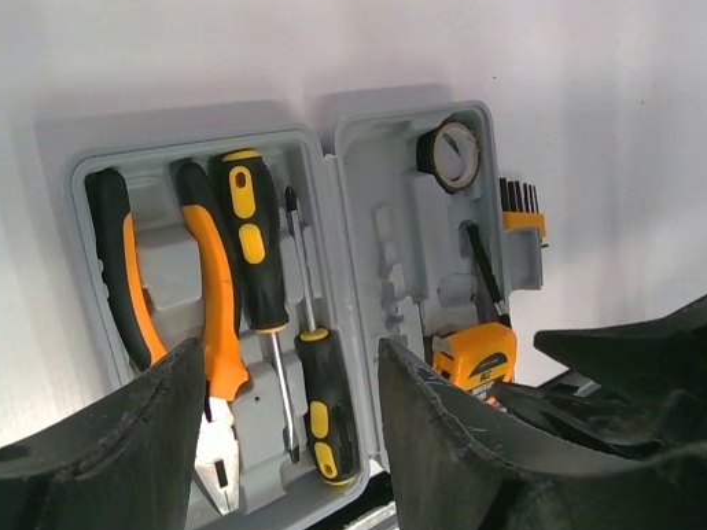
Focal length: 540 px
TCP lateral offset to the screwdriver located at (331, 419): 20mm right
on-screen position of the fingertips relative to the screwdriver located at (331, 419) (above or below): above
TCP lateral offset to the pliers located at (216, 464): 35mm left
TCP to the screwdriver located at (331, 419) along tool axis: 41mm
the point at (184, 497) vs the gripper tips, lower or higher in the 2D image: lower
